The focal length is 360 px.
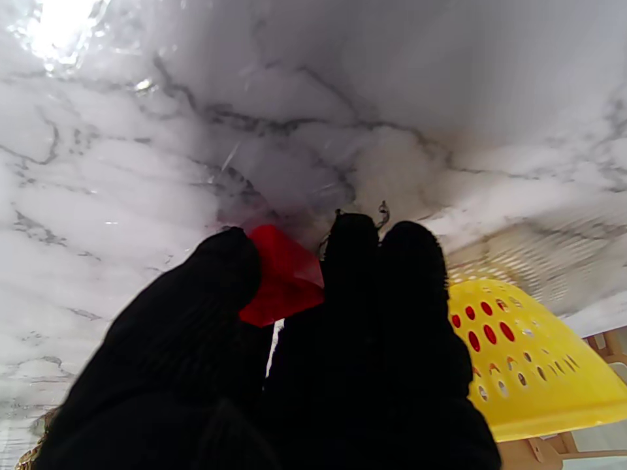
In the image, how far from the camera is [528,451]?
1.880ft

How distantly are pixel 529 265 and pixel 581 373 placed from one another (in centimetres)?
6.5

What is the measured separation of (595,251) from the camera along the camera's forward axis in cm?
19.1

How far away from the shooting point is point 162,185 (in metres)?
0.101

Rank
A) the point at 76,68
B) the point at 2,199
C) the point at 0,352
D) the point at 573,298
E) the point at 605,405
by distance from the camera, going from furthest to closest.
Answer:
the point at 573,298
the point at 0,352
the point at 605,405
the point at 2,199
the point at 76,68

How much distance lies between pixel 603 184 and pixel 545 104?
5.9 cm

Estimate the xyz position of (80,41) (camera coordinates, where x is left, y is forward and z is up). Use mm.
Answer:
(46, 67, 39)

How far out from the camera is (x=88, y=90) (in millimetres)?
75

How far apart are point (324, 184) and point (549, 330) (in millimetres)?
115

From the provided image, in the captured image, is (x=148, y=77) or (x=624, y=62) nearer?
(x=148, y=77)

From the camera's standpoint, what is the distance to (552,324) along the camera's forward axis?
15.9cm

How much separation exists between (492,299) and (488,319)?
12 mm

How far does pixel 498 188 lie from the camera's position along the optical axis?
0.436 feet

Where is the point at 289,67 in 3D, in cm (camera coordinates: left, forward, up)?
(0.6, 8.1, 3.7)

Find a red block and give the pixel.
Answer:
[283, 277]

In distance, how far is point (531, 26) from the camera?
0.085 meters

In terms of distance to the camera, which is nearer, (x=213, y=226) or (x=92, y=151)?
(x=92, y=151)

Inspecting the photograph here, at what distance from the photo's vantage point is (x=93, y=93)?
0.076 meters
